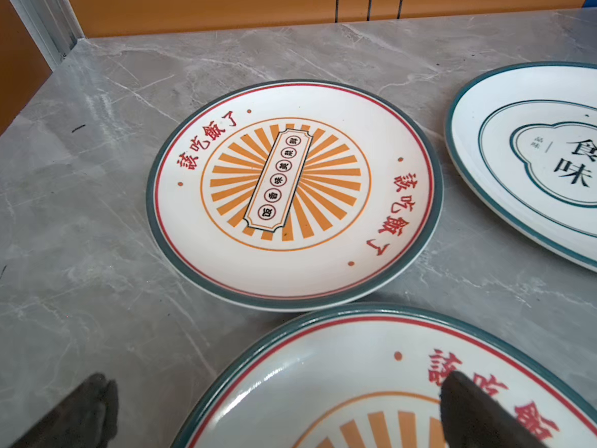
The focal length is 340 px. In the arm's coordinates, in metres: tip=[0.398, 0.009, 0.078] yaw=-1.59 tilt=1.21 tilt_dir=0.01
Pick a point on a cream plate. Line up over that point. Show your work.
Cream plate: pixel (293, 187)
Where the gripper would land: (283, 439)
Error right in the image ≈ 0.010 m
Error up in the image ≈ 0.129 m
Image right, in the arm's axes = (cos(yaw), sin(yaw)) = (cos(-1.59), sin(-1.59)) = (-0.019, -1.000)
Image up, in the arm's axes = (-sin(yaw), cos(yaw)) = (1.000, -0.019)
Move = error right × image right + error up × image up = 0.010 × (-0.019, -1.000) + 0.129 × (1.000, -0.019) = (0.129, -0.012) m
Target = tip + move = (0.398, 0.009) + (0.129, -0.012) = (0.527, -0.003) m
Distance to move = √(0.129² + (-0.012)²) = 0.130 m
Lined up already (within 0.02 m)? 0.130 ≥ 0.02, so no
